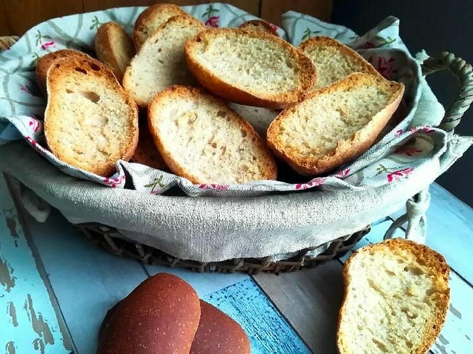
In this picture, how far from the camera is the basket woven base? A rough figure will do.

551 millimetres

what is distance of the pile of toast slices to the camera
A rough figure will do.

604 millimetres

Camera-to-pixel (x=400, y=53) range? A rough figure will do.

631 millimetres

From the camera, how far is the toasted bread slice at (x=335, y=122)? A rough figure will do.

586 millimetres

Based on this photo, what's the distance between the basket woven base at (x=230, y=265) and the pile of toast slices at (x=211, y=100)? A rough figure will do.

142 millimetres

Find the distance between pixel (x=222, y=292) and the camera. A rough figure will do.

544 millimetres

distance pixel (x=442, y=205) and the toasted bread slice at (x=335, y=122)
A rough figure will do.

142 millimetres

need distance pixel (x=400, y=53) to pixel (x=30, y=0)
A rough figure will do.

402 millimetres

